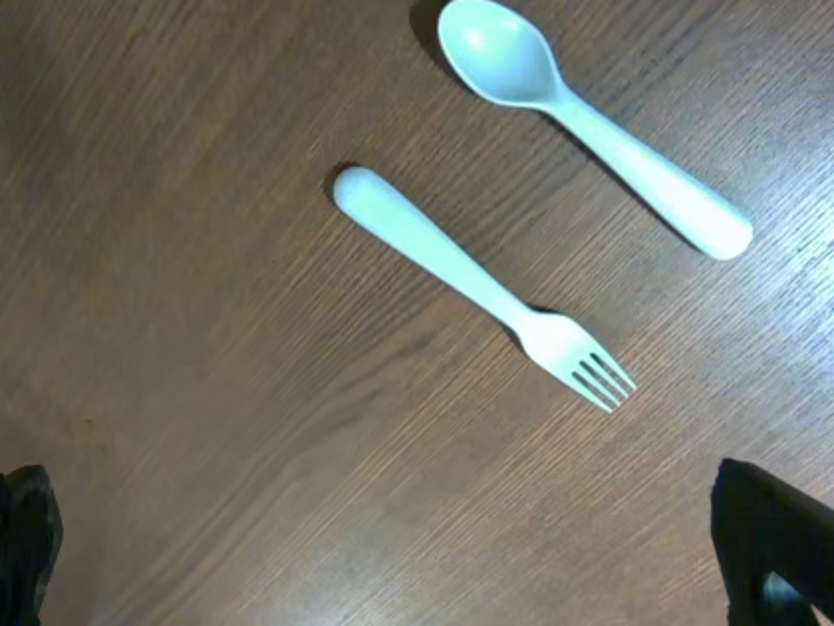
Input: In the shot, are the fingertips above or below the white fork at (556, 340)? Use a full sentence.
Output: The fingertips appear below the white fork at (556, 340) in the shot.
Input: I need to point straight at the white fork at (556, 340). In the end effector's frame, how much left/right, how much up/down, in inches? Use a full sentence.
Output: The gripper should go 3.3 inches to the right and 3.2 inches down.
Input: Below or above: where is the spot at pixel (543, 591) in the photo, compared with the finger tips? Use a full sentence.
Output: In the photo, the spot at pixel (543, 591) is below the finger tips.
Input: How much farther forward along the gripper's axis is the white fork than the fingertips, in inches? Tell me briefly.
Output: Approx. 7.1 inches.
